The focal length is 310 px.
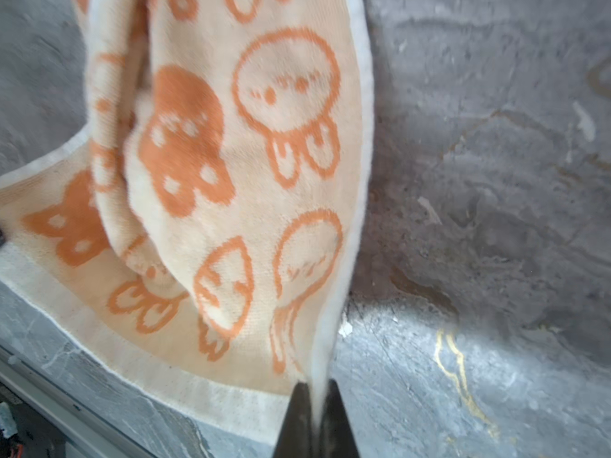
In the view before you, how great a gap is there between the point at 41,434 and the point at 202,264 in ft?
0.98

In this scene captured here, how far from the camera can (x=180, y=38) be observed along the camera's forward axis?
0.459 feet

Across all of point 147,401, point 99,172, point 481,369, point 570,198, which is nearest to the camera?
point 570,198

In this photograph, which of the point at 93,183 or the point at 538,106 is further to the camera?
the point at 93,183

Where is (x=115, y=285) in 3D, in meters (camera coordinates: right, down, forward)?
(-0.103, 0.028, 0.170)

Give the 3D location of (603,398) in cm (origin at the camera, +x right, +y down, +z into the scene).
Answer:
(10.5, 5.6, 10.5)

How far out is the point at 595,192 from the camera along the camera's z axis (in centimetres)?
9.8

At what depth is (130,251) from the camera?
0.566 feet

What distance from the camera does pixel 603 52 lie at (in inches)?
3.65

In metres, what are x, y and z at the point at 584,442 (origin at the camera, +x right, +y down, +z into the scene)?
(0.102, 0.073, 0.110)

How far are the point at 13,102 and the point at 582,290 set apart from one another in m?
0.40

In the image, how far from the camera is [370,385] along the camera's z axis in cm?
14.6

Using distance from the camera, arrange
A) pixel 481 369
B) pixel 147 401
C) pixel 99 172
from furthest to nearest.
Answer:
pixel 147 401
pixel 99 172
pixel 481 369

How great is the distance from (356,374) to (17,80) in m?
0.33

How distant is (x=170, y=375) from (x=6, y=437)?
321 mm

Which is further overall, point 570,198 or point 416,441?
point 416,441

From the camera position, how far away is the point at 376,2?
0.398 ft

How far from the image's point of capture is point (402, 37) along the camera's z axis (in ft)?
0.39

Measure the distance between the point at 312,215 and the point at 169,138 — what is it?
73 mm

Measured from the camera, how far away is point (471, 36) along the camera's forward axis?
0.11 m

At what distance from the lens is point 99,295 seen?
166 mm

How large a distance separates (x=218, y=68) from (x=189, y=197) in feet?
0.19

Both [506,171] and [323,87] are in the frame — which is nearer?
[506,171]
